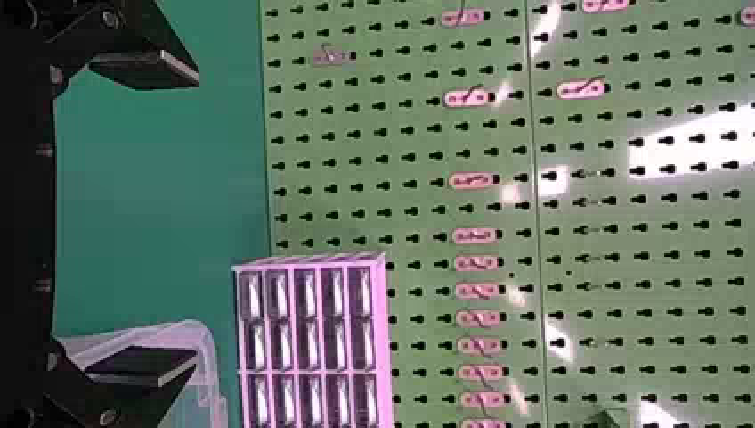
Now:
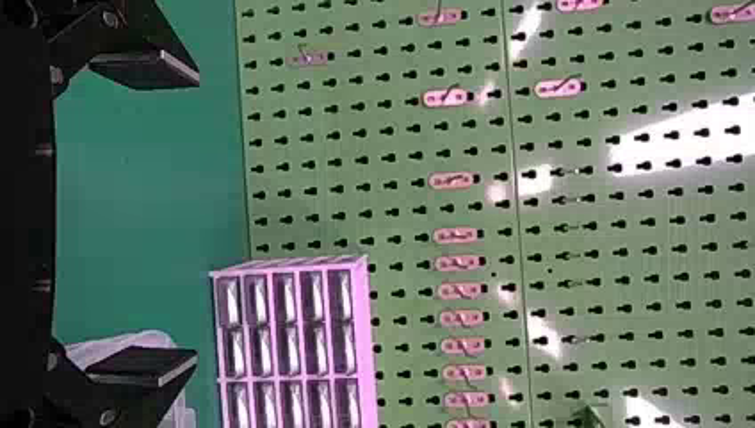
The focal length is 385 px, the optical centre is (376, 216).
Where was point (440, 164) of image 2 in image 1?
[461, 164]
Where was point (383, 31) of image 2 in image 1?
[405, 31]
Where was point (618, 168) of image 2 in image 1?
[641, 171]
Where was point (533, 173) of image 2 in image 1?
[553, 175]
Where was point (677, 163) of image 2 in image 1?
[702, 166]
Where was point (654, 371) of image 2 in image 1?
[674, 377]
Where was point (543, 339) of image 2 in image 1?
[561, 341]
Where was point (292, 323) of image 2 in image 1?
[313, 318]
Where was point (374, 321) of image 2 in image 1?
[392, 319]
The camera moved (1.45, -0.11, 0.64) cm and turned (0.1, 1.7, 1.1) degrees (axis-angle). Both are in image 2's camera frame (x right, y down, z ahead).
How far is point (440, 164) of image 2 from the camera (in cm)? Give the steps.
Same point in image 1: (461, 164)
Lens distortion: small
Without the rotation = (461, 164) rotated by (-0.1, -1.7, -1.1) degrees = (448, 163)
Parallax in x = 448 - 440 = 8 px, too small to triangulate
Depth by eye: about 70.1 cm
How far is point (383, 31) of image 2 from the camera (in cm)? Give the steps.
Same point in image 1: (405, 31)
Lens distortion: small
Without the rotation = (405, 31) rotated by (-0.1, -1.7, -1.1) degrees = (390, 32)
Parallax in x = 390 - 383 = 7 px, too small to triangulate
Depth by eye: about 70.7 cm
